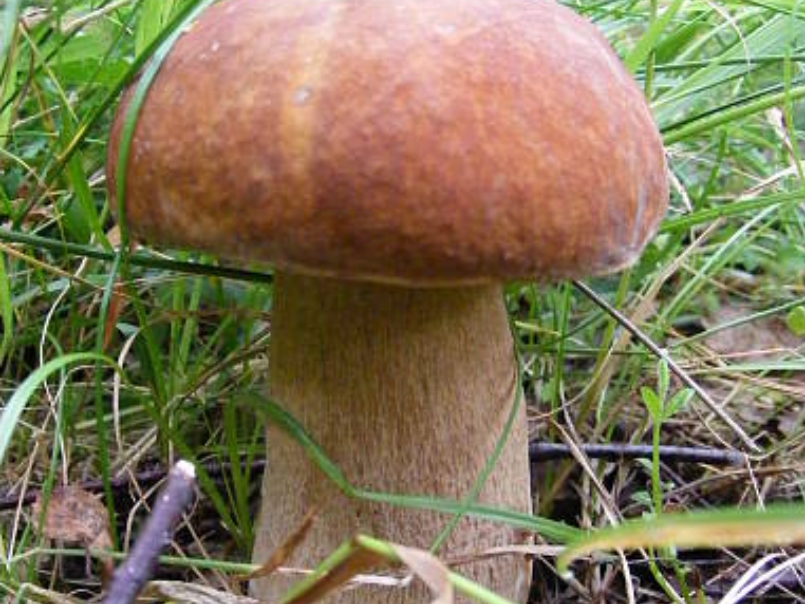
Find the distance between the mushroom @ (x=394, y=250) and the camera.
around 12 inches
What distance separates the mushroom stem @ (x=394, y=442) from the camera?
around 14 inches
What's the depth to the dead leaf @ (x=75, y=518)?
around 14 inches
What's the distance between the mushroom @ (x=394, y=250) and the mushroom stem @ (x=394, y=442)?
around 3 inches
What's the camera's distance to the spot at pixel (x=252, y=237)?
around 12 inches
